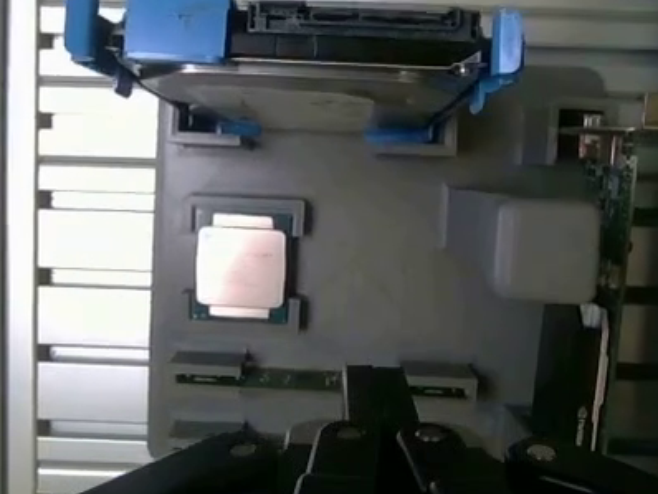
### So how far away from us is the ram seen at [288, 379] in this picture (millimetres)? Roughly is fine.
328

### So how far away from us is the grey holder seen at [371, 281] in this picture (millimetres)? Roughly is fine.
323

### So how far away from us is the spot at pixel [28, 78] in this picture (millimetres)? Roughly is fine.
324

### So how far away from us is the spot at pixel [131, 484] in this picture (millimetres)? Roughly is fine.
95

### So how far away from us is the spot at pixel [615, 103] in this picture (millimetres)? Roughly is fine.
321

